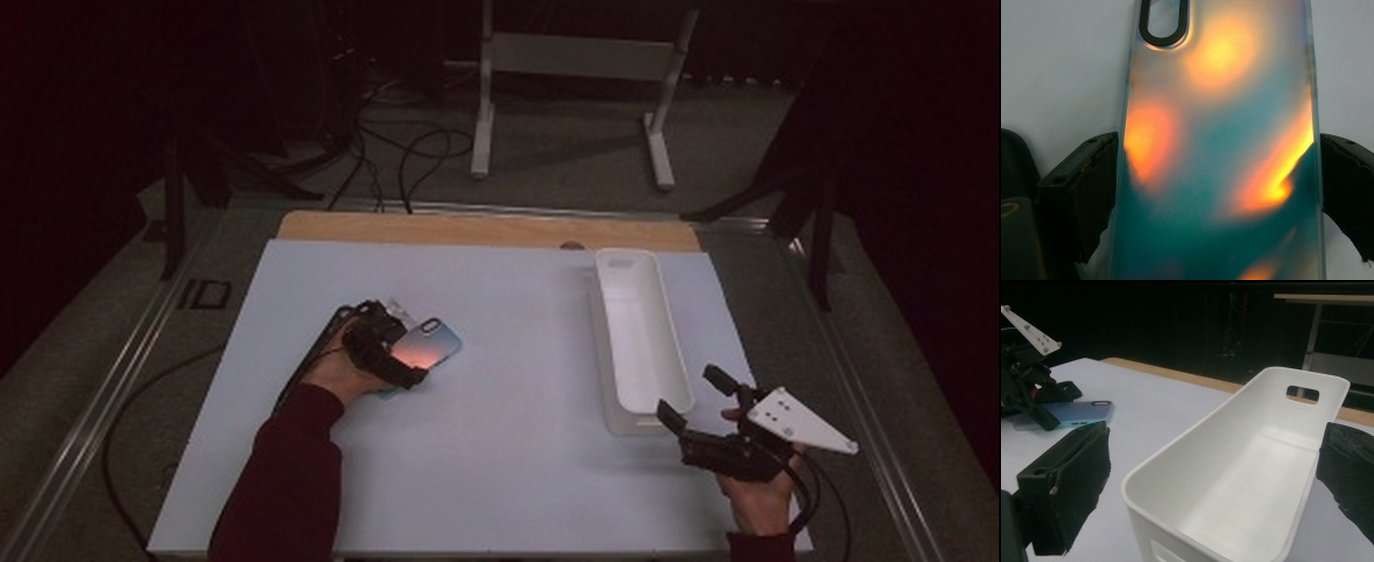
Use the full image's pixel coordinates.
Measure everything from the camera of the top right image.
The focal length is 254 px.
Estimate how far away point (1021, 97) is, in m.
0.11
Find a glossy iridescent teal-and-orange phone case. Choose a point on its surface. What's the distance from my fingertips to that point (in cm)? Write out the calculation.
Where the fingertips would meet: pixel (1214, 157), depth ≈ 11.4 cm
Glossy iridescent teal-and-orange phone case: pixel (1220, 152), depth ≈ 8.5 cm
Ahead = object depth − fingertip depth = 8.5 − 11.4 = -2.9 cm
Right of the fingertips ≈ 0.0 cm
Down from the fingertips ≈ -0.3 cm
Straight-line distance = √(ahead² + right² + down²) = √((-2.9)² + 0.0² + (-0.3)²) = 2.9 cm
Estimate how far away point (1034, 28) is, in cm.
11.4
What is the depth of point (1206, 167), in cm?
8.4
